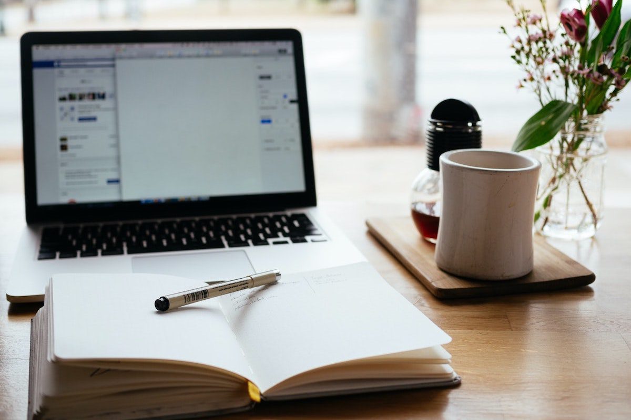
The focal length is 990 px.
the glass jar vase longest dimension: 121mm
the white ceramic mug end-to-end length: 111mm
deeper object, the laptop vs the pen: the laptop
